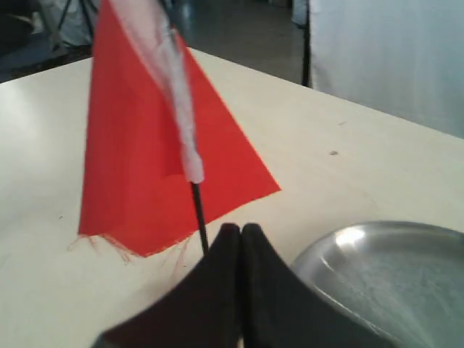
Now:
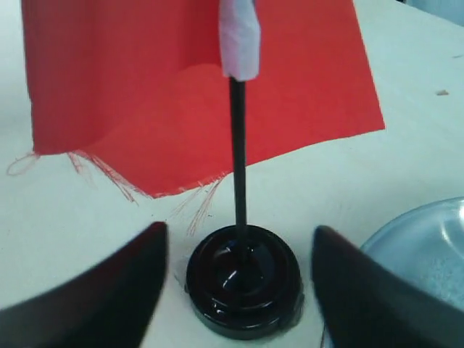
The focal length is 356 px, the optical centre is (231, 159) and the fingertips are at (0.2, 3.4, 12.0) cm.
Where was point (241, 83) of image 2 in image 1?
[195, 184]
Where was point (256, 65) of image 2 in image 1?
[202, 176]
